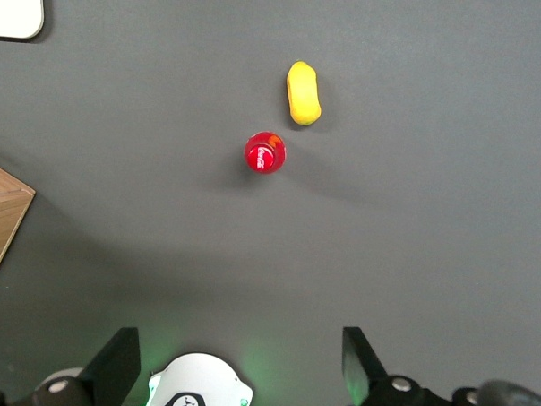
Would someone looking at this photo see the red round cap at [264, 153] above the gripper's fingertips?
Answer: Yes.
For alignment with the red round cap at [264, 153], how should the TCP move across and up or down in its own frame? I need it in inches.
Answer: 0.6 inches right, then 3.5 inches up.
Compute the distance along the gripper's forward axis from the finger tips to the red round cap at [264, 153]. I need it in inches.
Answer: ~8.1 inches.
